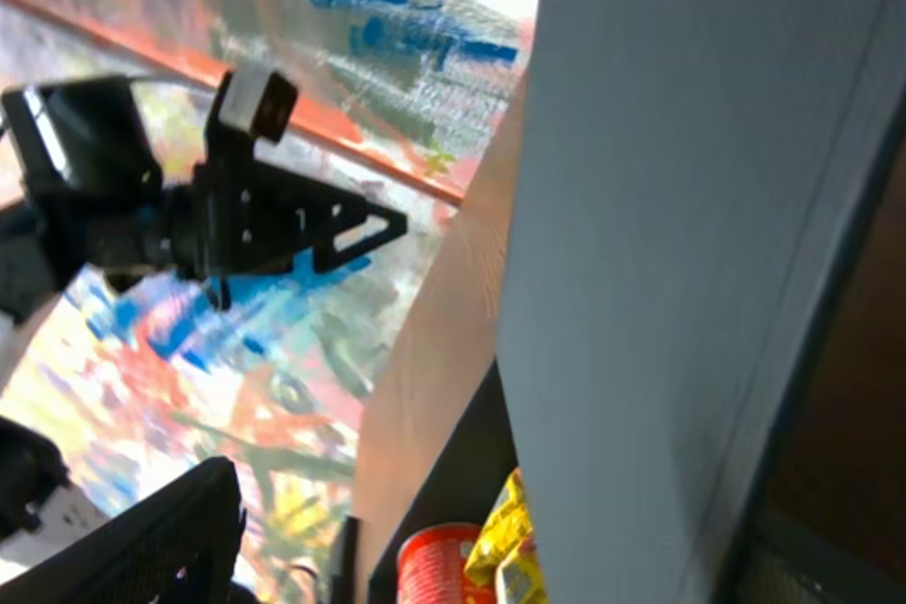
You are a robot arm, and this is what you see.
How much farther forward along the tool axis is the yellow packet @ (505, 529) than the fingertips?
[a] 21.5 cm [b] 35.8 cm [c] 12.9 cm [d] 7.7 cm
[c]

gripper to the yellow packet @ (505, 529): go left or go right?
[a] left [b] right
[b]

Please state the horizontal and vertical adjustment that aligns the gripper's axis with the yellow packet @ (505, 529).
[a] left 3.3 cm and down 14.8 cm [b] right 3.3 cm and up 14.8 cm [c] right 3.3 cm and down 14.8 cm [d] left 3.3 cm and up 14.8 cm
[c]

